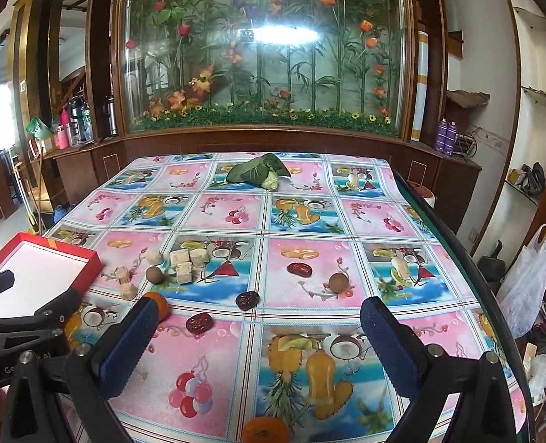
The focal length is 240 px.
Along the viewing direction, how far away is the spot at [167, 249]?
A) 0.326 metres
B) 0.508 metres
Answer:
A
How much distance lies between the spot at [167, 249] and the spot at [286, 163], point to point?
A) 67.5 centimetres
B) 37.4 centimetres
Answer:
B
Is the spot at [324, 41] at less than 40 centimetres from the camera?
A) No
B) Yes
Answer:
A
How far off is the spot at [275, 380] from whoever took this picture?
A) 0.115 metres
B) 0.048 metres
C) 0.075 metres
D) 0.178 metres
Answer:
D
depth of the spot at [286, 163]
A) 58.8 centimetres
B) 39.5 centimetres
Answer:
A
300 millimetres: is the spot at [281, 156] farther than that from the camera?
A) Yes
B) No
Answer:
A
